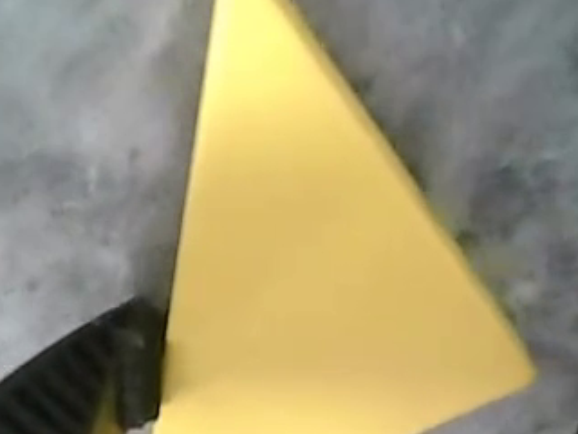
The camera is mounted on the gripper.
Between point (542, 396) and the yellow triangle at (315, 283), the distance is 41mm.
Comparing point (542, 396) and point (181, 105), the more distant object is point (542, 396).
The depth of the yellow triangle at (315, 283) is 106mm.
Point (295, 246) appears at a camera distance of 103mm.
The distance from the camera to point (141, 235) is 108mm.
